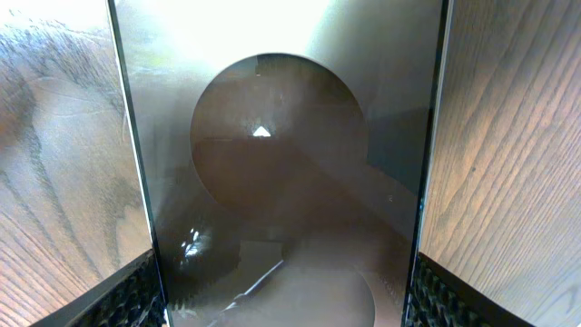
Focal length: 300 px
What's the depth to the surface at (122, 234), in mm? Answer in JSON. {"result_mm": 190}
Measure the straight-line distance from the surface at (32, 146) to the surface at (252, 169). I need it in mm. Answer in JSON. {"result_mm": 134}
The surface at (270, 67) — depth, in mm? Answer in JSON. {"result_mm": 72}
Is distance camera to the surface at (177, 273) smaller than 67mm? Answer in JSON. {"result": false}
What's the depth to the surface at (117, 145), in mm? Answer in JSON. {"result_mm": 153}
Please report the distance between the lens and the surface at (32, 146). I need it in mm. Answer in JSON. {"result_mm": 144}
120mm — is the surface at (314, 220) closer than that to the camera? Answer in JSON. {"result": true}
please estimate depth for the surface at (252, 169)
I need it in mm. Answer in JSON. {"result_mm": 81}
